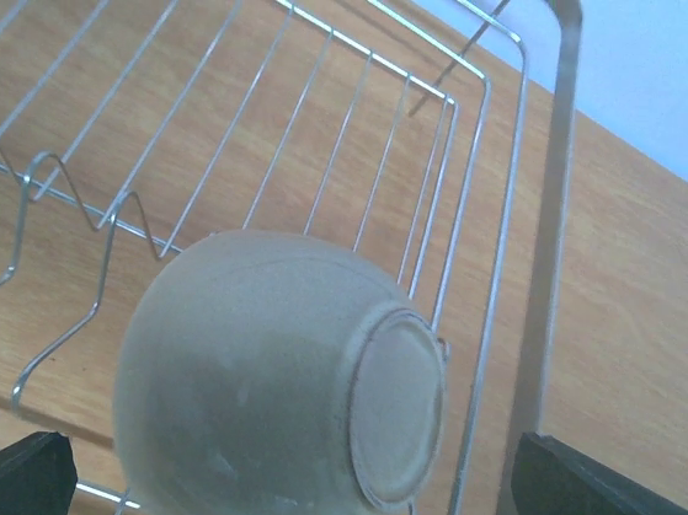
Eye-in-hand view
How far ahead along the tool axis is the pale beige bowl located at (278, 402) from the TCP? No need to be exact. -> Around 1 inch.
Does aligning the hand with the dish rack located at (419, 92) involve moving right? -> Yes.
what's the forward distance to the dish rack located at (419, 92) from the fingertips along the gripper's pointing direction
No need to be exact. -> Around 13 inches.
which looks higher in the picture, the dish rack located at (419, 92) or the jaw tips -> In the picture, the dish rack located at (419, 92) appears higher than the jaw tips.
